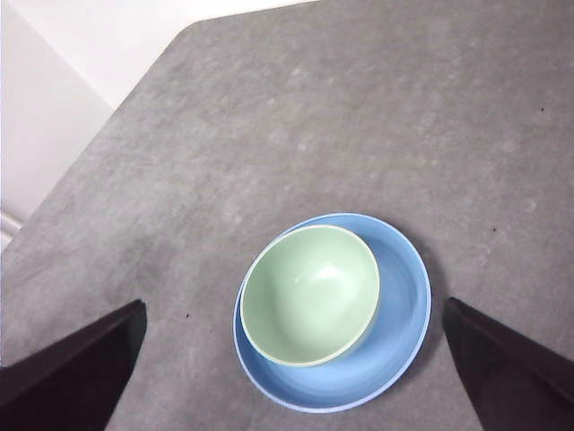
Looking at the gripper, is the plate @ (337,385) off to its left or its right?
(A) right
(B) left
A
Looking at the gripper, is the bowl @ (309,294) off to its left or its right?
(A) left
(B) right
B
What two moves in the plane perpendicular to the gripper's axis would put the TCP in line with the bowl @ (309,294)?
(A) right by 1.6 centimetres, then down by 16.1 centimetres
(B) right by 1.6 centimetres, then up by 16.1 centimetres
A
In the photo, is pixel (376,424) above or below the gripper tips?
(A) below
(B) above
A
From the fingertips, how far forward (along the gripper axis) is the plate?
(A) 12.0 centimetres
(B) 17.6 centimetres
B
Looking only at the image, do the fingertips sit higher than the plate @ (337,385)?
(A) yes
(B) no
A
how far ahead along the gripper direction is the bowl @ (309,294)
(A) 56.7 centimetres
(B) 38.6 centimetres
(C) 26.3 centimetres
C
